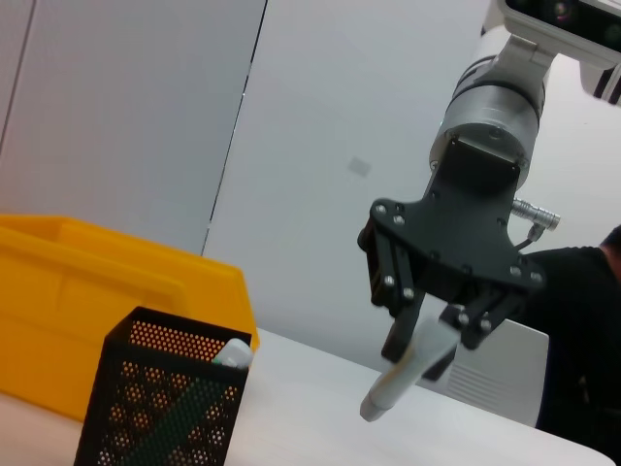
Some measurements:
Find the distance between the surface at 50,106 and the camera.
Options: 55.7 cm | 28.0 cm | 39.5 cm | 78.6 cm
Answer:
55.7 cm
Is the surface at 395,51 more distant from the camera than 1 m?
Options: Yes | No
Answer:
No
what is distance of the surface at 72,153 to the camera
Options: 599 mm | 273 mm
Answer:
599 mm
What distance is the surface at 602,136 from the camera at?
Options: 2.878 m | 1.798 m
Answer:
1.798 m
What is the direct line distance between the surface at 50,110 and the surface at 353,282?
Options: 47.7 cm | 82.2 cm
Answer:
47.7 cm
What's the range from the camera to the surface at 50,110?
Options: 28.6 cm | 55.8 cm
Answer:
55.8 cm
